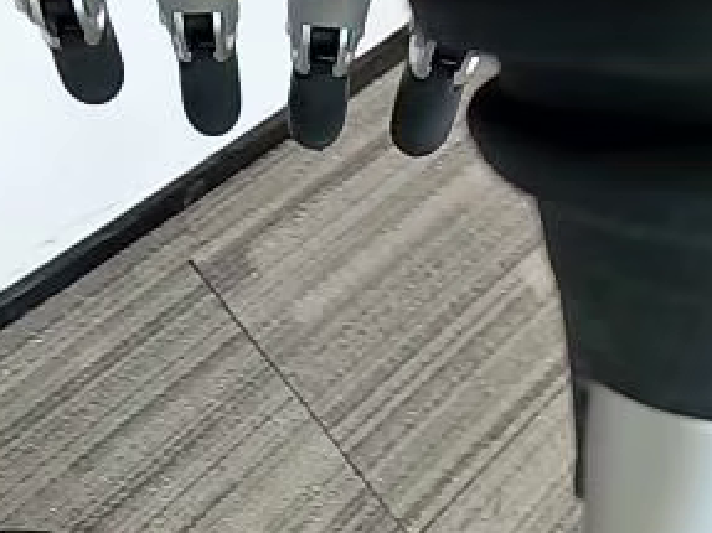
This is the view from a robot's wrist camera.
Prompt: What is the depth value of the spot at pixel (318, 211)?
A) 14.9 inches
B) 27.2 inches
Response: B)

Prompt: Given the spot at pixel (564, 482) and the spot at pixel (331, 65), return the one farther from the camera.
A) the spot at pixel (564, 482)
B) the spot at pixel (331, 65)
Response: A)

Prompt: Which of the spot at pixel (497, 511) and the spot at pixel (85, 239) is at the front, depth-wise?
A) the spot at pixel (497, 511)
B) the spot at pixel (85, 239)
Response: B)

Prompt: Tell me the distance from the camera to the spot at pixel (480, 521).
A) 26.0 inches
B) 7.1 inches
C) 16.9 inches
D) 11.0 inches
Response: A)

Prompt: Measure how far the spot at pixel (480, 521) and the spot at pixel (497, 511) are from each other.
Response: 0.8 inches.

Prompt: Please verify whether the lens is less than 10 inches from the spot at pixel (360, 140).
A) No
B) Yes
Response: A)

